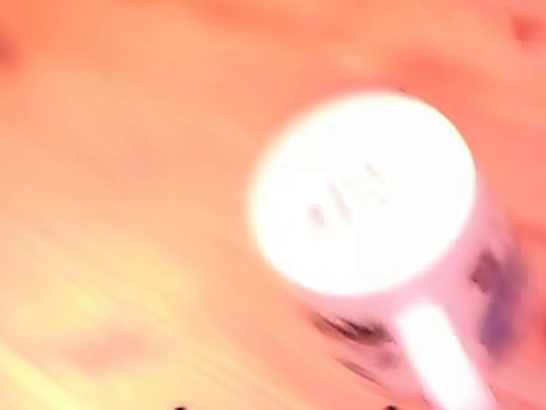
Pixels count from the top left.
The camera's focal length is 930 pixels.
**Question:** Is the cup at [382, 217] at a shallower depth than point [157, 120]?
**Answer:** yes

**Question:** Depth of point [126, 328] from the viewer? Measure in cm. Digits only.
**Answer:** 40.3

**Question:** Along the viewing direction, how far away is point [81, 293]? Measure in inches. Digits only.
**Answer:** 16.6

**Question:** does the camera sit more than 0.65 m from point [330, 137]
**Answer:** no

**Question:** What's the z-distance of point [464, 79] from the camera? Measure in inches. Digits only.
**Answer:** 16.0

